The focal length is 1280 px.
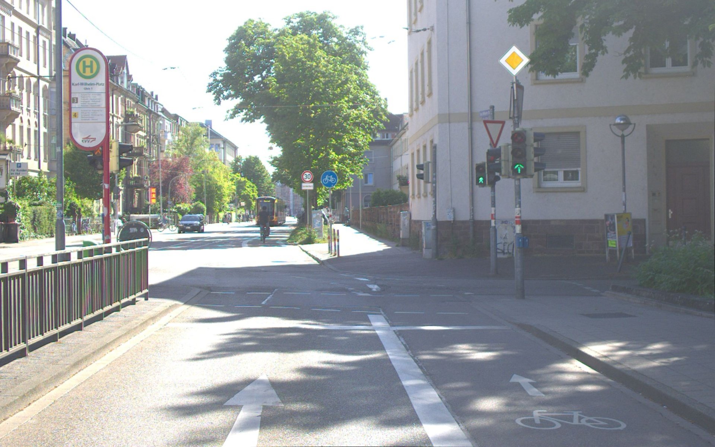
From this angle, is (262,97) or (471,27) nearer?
(471,27)

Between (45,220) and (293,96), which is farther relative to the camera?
(45,220)

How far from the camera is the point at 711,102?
33769 mm

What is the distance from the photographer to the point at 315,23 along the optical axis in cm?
7555

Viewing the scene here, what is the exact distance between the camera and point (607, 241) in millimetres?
34973

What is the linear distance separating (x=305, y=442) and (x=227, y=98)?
66.0 metres

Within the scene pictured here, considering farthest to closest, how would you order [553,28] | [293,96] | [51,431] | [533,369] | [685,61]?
[293,96] → [685,61] → [553,28] → [533,369] → [51,431]

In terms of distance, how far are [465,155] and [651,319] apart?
745 inches

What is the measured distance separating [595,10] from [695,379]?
19.6m

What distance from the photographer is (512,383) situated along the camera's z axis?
11.7 meters

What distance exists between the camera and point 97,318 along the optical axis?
15.5 meters

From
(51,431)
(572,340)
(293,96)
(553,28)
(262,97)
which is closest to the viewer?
(51,431)

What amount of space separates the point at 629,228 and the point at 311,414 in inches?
919

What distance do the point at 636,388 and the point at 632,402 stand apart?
0.92 meters

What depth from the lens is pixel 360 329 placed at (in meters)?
17.2

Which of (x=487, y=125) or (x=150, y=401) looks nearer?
(x=150, y=401)

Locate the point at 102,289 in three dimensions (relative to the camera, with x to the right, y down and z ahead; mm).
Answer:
(-3109, 856, 15696)

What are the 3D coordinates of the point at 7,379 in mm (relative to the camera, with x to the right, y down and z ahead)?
(-2949, 1355, 10817)

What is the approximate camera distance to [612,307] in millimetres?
20706

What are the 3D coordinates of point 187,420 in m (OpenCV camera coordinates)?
(-1.25, 1.49, 9.52)

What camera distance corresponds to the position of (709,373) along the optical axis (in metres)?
11.4

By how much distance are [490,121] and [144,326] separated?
70.5ft

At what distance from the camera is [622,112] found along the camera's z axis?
34788 millimetres
